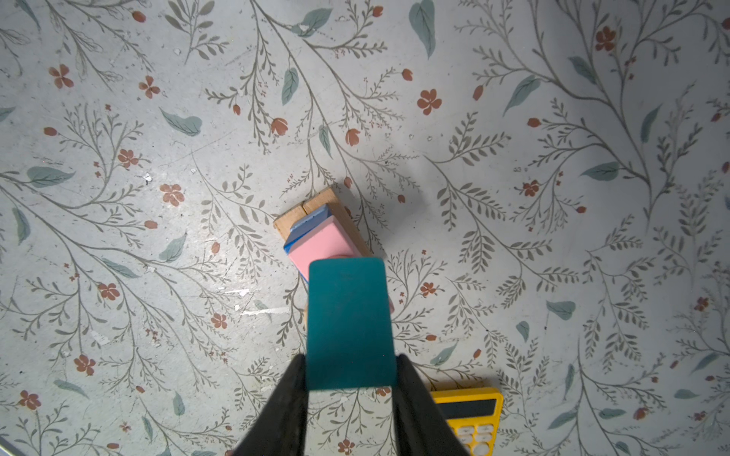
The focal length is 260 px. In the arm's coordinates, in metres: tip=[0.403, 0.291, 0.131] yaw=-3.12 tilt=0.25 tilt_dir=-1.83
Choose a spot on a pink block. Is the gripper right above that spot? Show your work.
Pink block: pixel (325, 243)
Where the gripper would land: (339, 252)
Gap right in the image ≈ -0.008 m
Gap up in the image ≈ 0.031 m
Image right, in the arm's axes = (cos(yaw), sin(yaw)) = (cos(-3.12), sin(-3.12)) = (-1.000, -0.022)
Image up, in the arm's axes = (-sin(yaw), cos(yaw)) = (0.022, -1.000)
Move = gap right · image right + gap up · image up = -0.008 · (-1.000, -0.022) + 0.031 · (0.022, -1.000) = (0.009, -0.031) m
Goal = tip + move = (0.403, 0.291) + (0.009, -0.031) = (0.412, 0.260) m
Length of the move = √(0.009² + (-0.031)²) = 0.032 m
Lined up (within 0.02 m)? 0.032 ≥ 0.02, so no
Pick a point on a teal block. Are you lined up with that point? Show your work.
Teal block: pixel (351, 350)
Where the gripper would land: (339, 252)
Gap right in the image ≈ 0.000 m
Gap up in the image ≈ 0.013 m (as if seen from straight overhead; perspective puts the point's pixel below the landing spot)
Image right, in the arm's axes = (cos(yaw), sin(yaw)) = (cos(-3.12), sin(-3.12)) = (-1.000, -0.022)
Image up, in the arm's axes = (-sin(yaw), cos(yaw)) = (0.022, -1.000)
Move = gap right · image right + gap up · image up = 0.000 · (-1.000, -0.022) + 0.013 · (0.022, -1.000) = (0.000, -0.013) m
Goal = tip + move = (0.403, 0.291) + (0.000, -0.013) = (0.403, 0.278) m
Length of the move = √(0.000² + (-0.013)²) = 0.013 m
Lined up (within 0.02 m)? 0.013 < 0.02, so yes
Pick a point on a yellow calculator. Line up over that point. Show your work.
Yellow calculator: pixel (470, 409)
Where the gripper would land: (339, 252)
Gap right in the image ≈ 0.122 m
Gap up in the image ≈ -0.145 m
Image right, in the arm's axes = (cos(yaw), sin(yaw)) = (cos(-3.12), sin(-3.12)) = (-1.000, -0.022)
Image up, in the arm's axes = (-sin(yaw), cos(yaw)) = (0.022, -1.000)
Move = gap right · image right + gap up · image up = 0.122 · (-1.000, -0.022) + (-0.145) · (0.022, -1.000) = (-0.125, 0.142) m
Goal = tip + move = (0.403, 0.291) + (-0.125, 0.142) = (0.278, 0.433) m
Length of the move = √((-0.125)² + 0.142²) = 0.189 m
Lined up before moving (within 0.02 m)? 0.189 ≥ 0.02, so no
